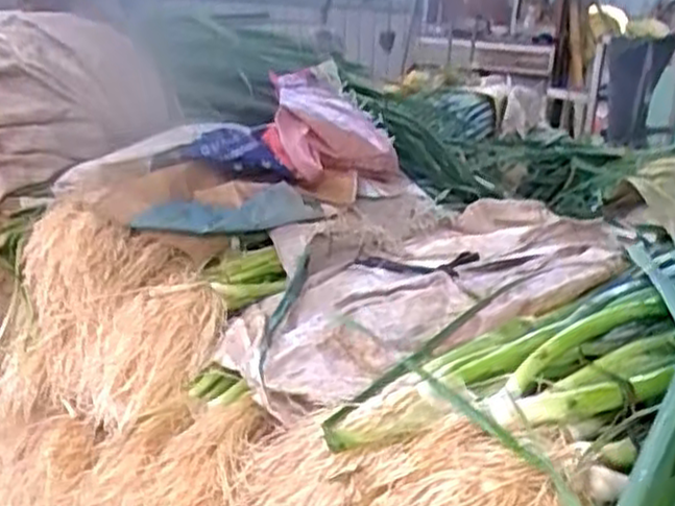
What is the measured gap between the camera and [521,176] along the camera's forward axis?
1515 millimetres

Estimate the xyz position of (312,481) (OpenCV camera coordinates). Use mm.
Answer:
(-16, 142, 500)

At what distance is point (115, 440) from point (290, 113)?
399 mm

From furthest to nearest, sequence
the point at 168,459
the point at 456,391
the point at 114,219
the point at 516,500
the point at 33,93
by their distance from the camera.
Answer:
the point at 33,93, the point at 114,219, the point at 168,459, the point at 456,391, the point at 516,500

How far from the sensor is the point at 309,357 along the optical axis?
0.647 m

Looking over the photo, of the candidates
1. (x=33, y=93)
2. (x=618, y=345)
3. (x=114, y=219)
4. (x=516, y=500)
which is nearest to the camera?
(x=516, y=500)

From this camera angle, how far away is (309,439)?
0.525 m

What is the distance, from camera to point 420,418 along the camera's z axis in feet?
1.558

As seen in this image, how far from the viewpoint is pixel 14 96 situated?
940 millimetres

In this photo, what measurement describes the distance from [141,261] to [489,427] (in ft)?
1.477

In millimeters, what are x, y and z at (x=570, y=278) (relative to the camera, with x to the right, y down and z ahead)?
(184, 20, 635)

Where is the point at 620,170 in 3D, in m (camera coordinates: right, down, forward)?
(0.586, -0.171, 1.662)

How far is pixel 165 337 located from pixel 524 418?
14.94 inches

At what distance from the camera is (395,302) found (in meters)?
0.739

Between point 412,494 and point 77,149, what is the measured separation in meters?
0.637

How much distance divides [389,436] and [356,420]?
0.024 metres

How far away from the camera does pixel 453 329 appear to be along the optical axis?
593 millimetres

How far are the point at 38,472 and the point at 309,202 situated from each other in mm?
386

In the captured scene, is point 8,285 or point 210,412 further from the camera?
point 8,285

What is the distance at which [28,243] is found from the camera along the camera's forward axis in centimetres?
83.1

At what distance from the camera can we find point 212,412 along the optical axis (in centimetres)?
63.6

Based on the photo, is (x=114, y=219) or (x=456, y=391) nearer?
(x=456, y=391)

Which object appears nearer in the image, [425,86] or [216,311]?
[216,311]
